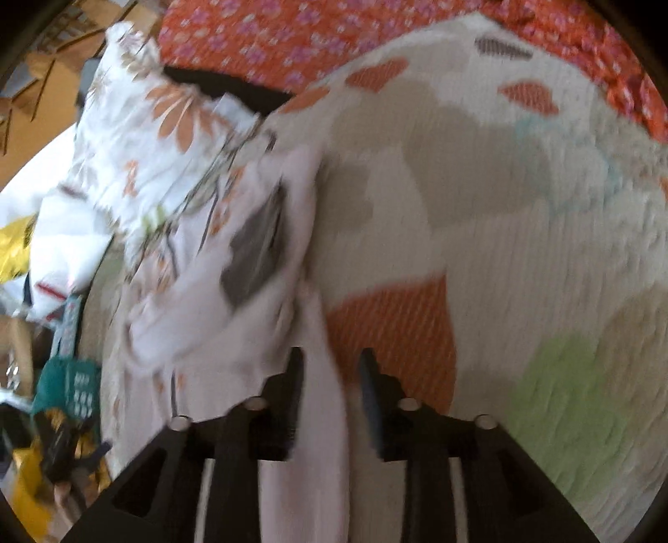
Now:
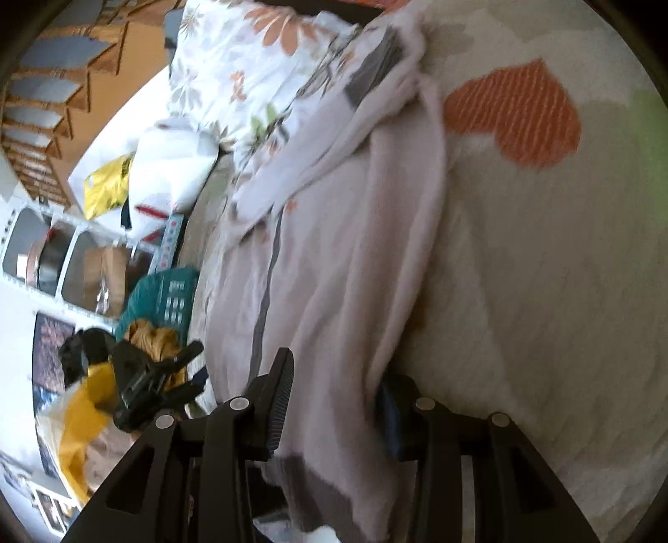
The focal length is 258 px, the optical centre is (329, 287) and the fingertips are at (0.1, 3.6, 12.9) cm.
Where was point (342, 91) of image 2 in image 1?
[219, 278]
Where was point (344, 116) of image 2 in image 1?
[221, 316]
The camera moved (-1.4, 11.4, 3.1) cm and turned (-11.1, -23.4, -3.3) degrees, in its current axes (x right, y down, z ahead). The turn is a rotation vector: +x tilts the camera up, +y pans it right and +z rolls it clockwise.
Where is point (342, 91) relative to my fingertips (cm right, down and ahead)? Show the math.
Same point in image 1: (219, 278)
Lens distortion: too large to triangulate
Depth by eye ≈ 16.9 cm
Right of the camera ≈ 1.0 cm
Down from the camera ≈ -16.4 cm
From the fingertips = (right, down, depth) - fingertips = (1.0, -16.4, 16.9) - (0.1, 3.6, 12.9) = (0.9, -20.0, 4.0) cm
Would closing now pinch that exact spot? no
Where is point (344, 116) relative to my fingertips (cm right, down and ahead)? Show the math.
Same point in image 1: (221, 316)
Lens distortion: too large to triangulate
Depth by eye ≈ 16.8 cm
Right of the camera ≈ 1.1 cm
Down from the camera ≈ -13.2 cm
From the fingertips = (right, down, depth) - fingertips = (1.1, -13.2, 16.8) - (0.1, 3.6, 12.9) = (1.0, -16.8, 3.9) cm
Would closing now pinch that exact spot? no
